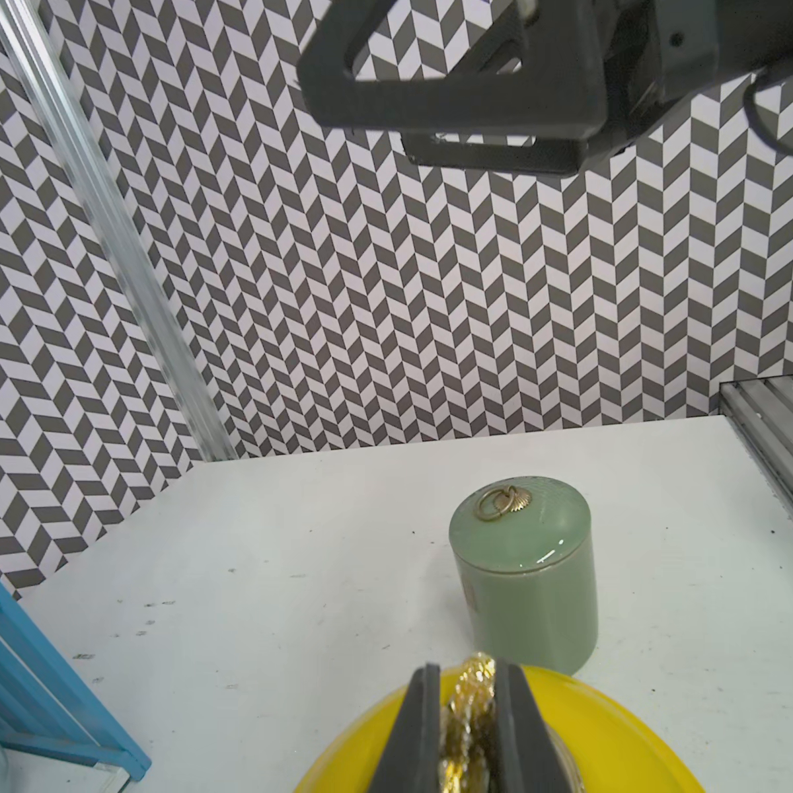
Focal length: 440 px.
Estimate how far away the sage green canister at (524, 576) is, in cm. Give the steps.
Actual size ~ 7.3 cm
Opposite edges: (460, 582), (595, 571)
Apparent size = sqrt((595 - 460)**2 + (582 - 571)**2) = 135 px
Distance = focal length * actual size / apparent size = 440 * 7.3 / 135 = 23.8 cm
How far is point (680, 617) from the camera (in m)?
0.27
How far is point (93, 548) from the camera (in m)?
0.49
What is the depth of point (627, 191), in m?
0.46
